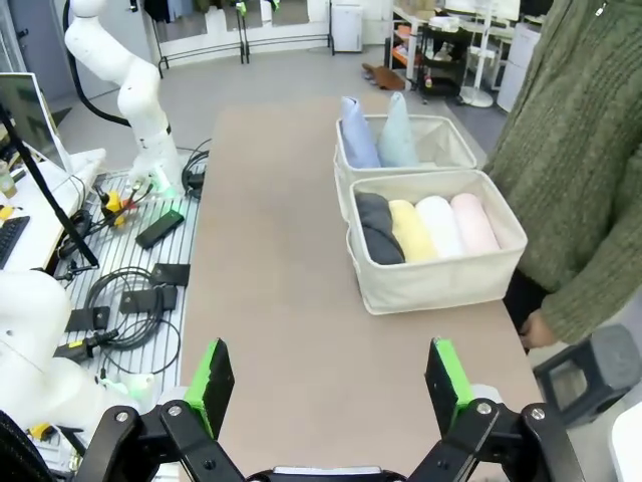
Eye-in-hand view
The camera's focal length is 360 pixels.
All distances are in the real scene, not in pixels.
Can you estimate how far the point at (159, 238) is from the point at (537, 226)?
0.938m.
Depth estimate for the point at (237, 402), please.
0.533m.
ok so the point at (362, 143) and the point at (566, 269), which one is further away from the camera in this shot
The point at (362, 143).
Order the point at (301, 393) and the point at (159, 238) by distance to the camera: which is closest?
The point at (301, 393).
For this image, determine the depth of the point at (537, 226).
0.599m.
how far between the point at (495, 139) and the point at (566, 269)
2.458m.
